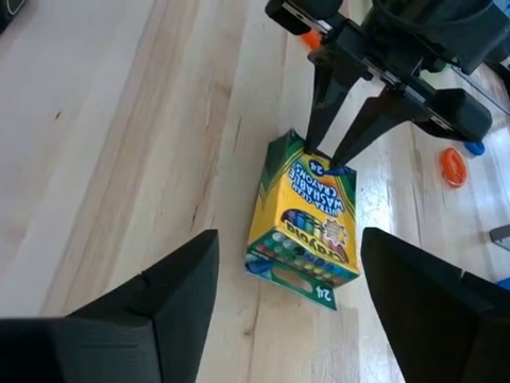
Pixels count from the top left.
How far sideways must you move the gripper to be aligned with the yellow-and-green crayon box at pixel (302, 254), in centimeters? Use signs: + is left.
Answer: -1.2
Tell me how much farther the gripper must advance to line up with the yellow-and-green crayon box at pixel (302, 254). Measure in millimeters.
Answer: 93
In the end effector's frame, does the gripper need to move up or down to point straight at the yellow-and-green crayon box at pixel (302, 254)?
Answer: down
